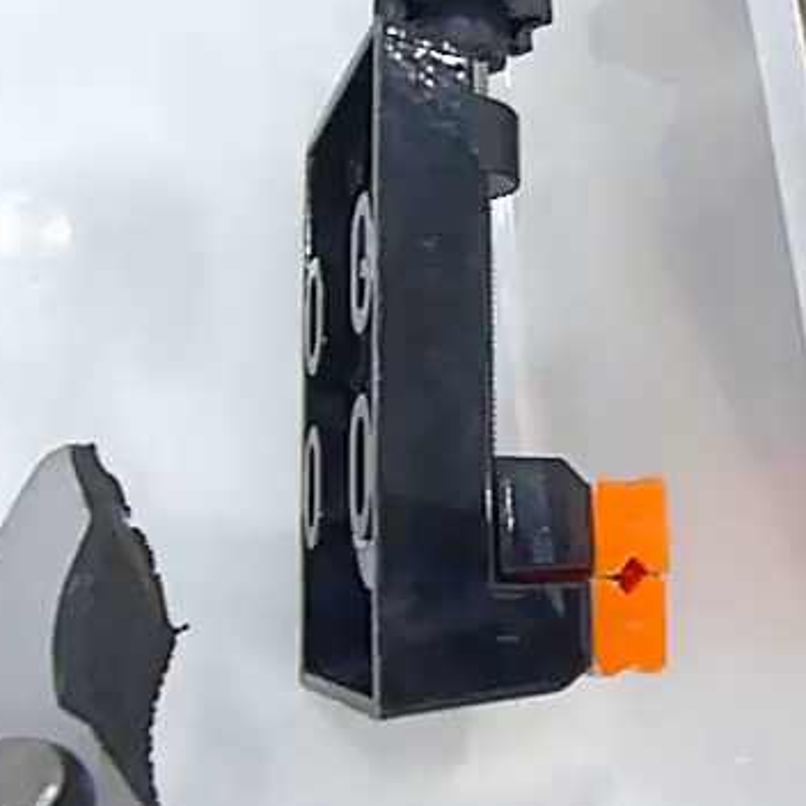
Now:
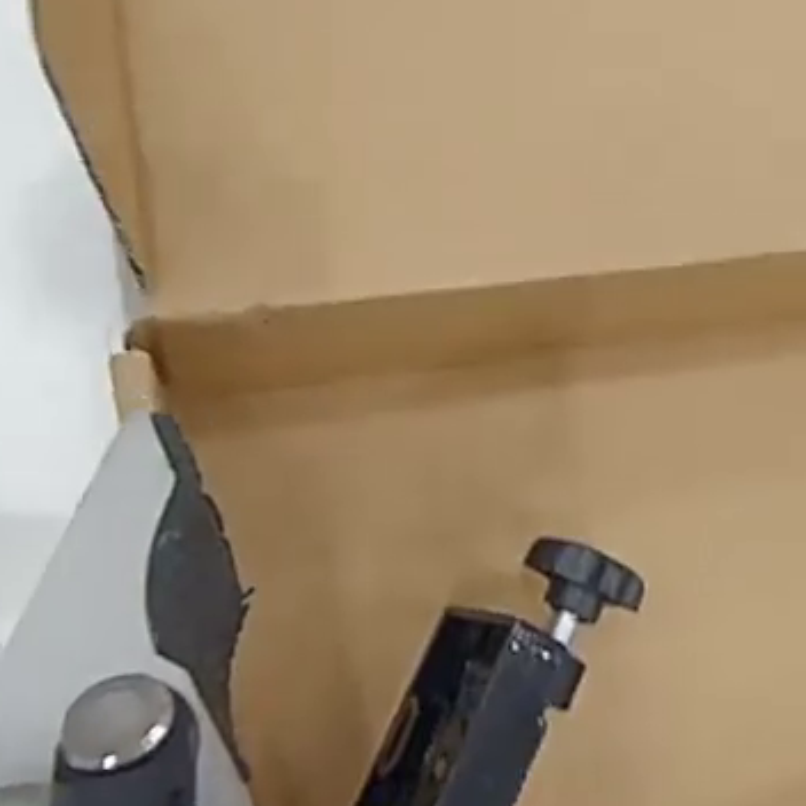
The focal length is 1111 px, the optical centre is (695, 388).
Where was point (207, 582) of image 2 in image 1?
on the gripper
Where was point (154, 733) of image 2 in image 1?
on the gripper
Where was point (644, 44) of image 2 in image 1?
out of view
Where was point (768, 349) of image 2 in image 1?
out of view
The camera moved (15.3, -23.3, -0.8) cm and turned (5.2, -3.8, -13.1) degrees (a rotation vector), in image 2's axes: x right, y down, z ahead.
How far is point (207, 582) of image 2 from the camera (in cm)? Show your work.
Same point in image 1: it moves with the camera, so can't triangulate
Depth by eye ~ 10.7 cm
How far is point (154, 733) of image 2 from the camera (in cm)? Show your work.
Same point in image 1: it moves with the camera, so can't triangulate
Depth by eye ~ 8.3 cm
